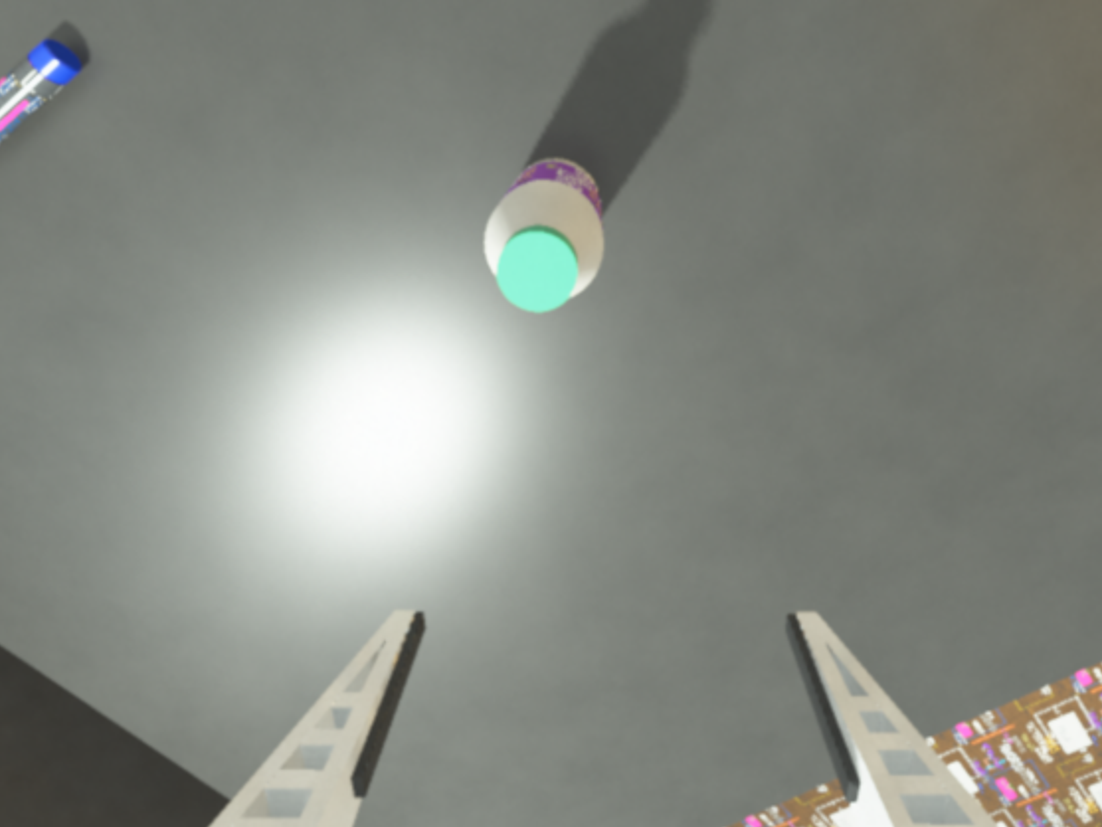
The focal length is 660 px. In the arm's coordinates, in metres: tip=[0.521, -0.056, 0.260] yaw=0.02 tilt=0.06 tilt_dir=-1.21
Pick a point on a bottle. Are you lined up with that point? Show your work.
Bottle: at (539, 248)
Where the gripper would land: (595, 271)
Error right in the image: about -0.022 m
Error up in the image: about 0.047 m
Image right, in the arm's axes = (cos(yaw), sin(yaw)) = (cos(0.02), sin(0.02)) = (1.000, 0.020)
Image up, in the arm's axes = (-sin(yaw), cos(yaw)) = (-0.020, 1.000)
Move = error right * image right + error up * image up = -0.022 * (1.000, 0.020) + 0.047 * (-0.020, 1.000) = (-0.023, 0.047) m
New position = tip + move = (0.521, -0.056) + (-0.023, 0.047) = (0.498, -0.009) m
Length of the move = sqrt((-0.023)^2 + 0.047^2) = 0.052 m
Lined up (within 0.02 m)? 0.052 >= 0.02, so no
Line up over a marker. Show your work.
Marker: at (16, 99)
Where the gripper would land: (595, 271)
Error right in the image: about -0.291 m
Error up in the image: about 0.095 m
Image right, in the arm's axes = (cos(yaw), sin(yaw)) = (cos(0.02), sin(0.02)) = (1.000, 0.020)
Image up, in the arm's axes = (-sin(yaw), cos(yaw)) = (-0.020, 1.000)
Move = error right * image right + error up * image up = -0.291 * (1.000, 0.020) + 0.095 * (-0.020, 1.000) = (-0.293, 0.089) m
New position = tip + move = (0.521, -0.056) + (-0.293, 0.089) = (0.228, 0.033) m
Length of the move = sqrt((-0.293)^2 + 0.089^2) = 0.306 m
Lined up before the move (within 0.02 m)? 0.306 >= 0.02, so no
